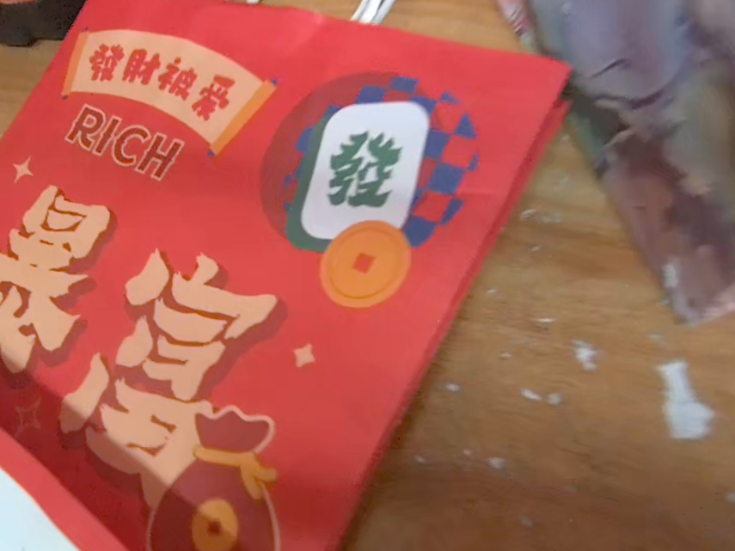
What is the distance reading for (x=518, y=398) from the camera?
17.5 cm

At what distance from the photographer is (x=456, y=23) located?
23.8 centimetres

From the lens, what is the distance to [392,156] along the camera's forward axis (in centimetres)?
20.3

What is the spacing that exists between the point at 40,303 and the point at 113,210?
4.6cm

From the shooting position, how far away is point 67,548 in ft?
0.429

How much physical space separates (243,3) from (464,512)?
20.4 centimetres

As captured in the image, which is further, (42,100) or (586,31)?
(42,100)

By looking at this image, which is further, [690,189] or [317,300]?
[317,300]

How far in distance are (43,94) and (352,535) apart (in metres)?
0.237

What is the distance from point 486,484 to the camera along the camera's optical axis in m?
0.167

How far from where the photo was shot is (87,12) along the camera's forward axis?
0.275 m

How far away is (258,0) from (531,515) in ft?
0.739

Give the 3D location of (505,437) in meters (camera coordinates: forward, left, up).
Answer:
(0.171, -0.037, -0.043)

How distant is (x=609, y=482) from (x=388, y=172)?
0.106 m

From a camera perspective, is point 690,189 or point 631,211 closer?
point 690,189

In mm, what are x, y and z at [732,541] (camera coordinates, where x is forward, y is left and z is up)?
(154, -84, -60)

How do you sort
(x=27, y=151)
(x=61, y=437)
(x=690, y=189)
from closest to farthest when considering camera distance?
1. (x=690, y=189)
2. (x=61, y=437)
3. (x=27, y=151)

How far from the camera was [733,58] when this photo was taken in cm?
13.3

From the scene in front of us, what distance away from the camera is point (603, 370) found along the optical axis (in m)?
0.175

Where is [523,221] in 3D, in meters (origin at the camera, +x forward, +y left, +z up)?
(0.198, -0.046, 0.015)

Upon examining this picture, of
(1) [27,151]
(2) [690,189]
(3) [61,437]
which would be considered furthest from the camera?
(1) [27,151]

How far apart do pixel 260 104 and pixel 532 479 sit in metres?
0.155

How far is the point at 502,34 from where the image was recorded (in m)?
0.231
